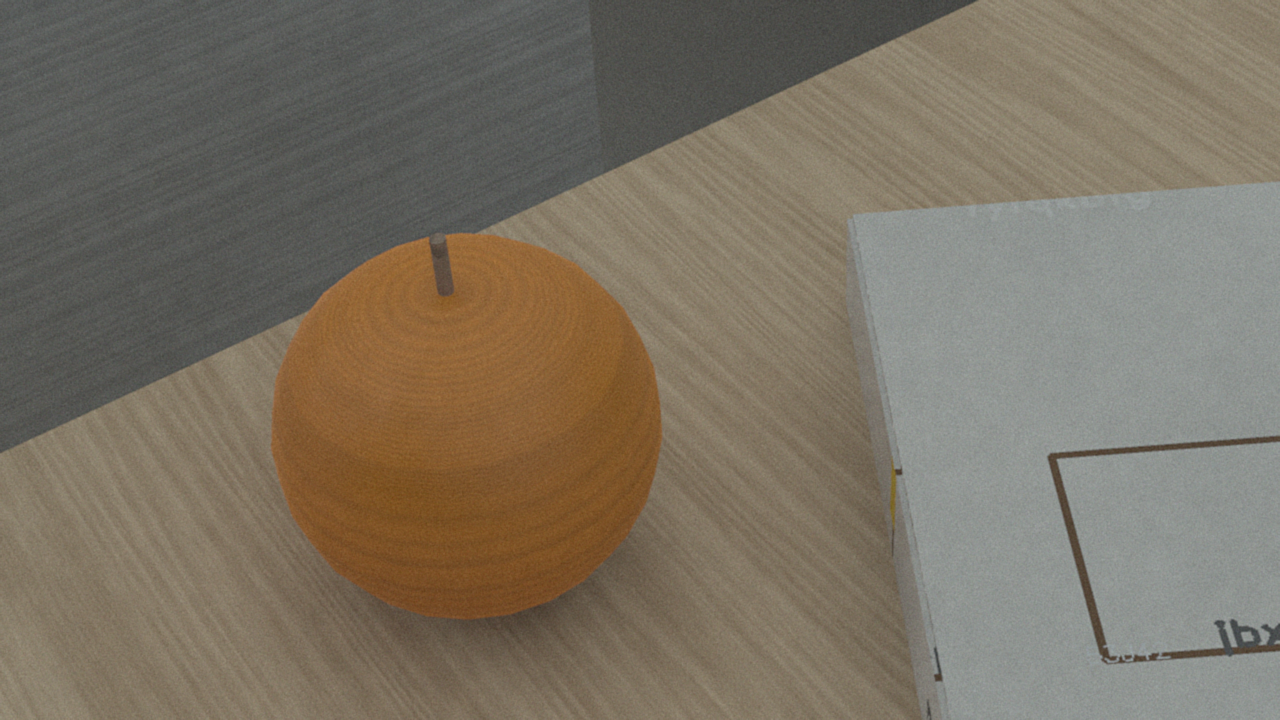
the point at 906,322 range from camera - 35.0 centimetres
true distance the point at 906,322 to the point at 46,309 - 44.5 centimetres
distance from camera to the point at 533,20 - 77.2 centimetres
